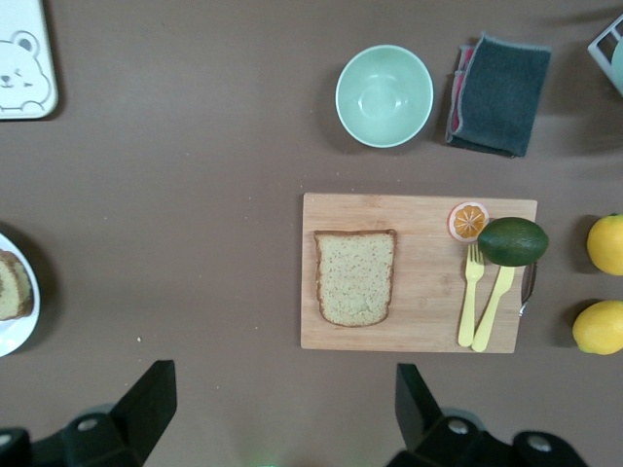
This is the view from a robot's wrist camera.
(1) tool tip to the green bowl at [384, 92], distance please
Measure in mm.
Solution: About 426 mm from the green bowl at [384, 92].
(2) Looking at the image, does the cutting board at [421, 323] sit to the right of the end effector?
Solution: yep
(3) How far is the cutting board at [421, 323] in front of your fingers, counting only the gripper's forward direction in mm?
Solution: Still 390 mm.
